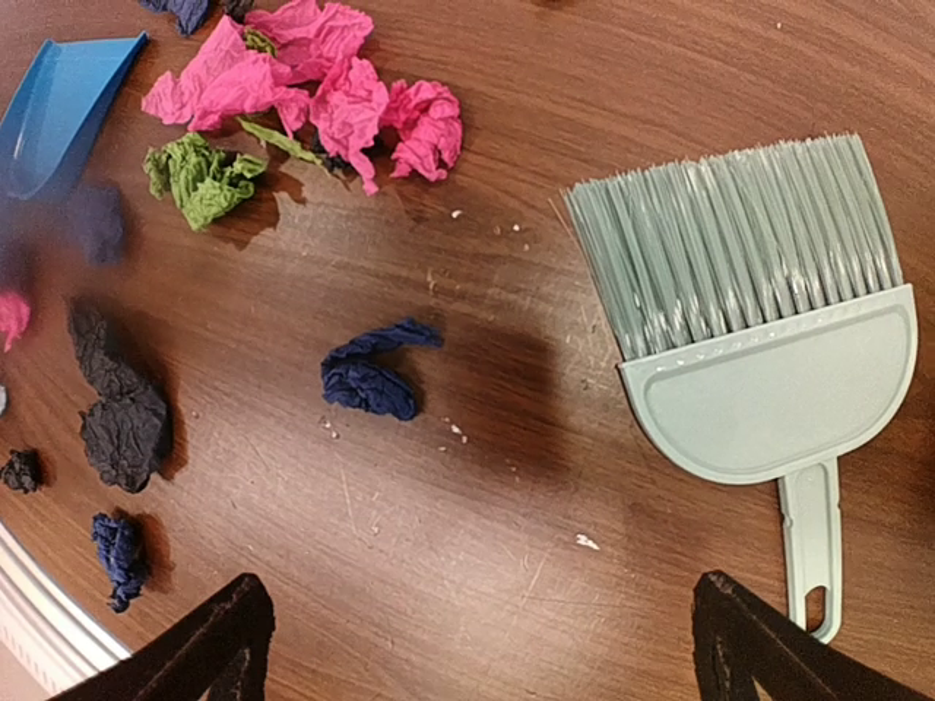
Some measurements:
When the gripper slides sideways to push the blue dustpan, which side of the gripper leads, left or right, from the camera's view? left
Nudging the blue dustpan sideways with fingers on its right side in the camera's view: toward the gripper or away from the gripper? away from the gripper
